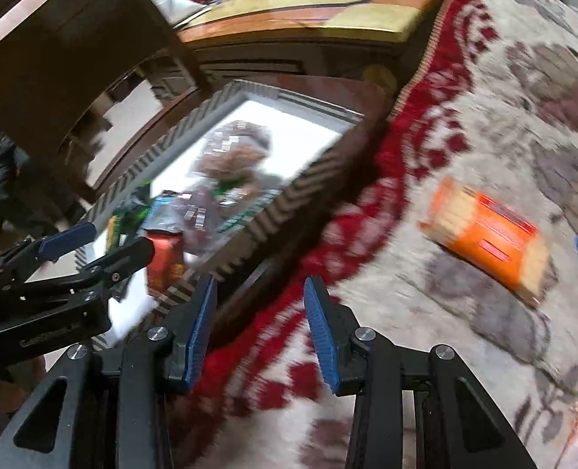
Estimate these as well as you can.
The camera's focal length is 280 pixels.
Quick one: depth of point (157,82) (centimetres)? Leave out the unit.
117.6
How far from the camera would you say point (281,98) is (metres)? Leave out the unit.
0.304
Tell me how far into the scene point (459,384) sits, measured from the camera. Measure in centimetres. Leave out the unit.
6.1
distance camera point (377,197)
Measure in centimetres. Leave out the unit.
24.4
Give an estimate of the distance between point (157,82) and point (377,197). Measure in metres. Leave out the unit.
1.434
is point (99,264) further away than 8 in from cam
No.
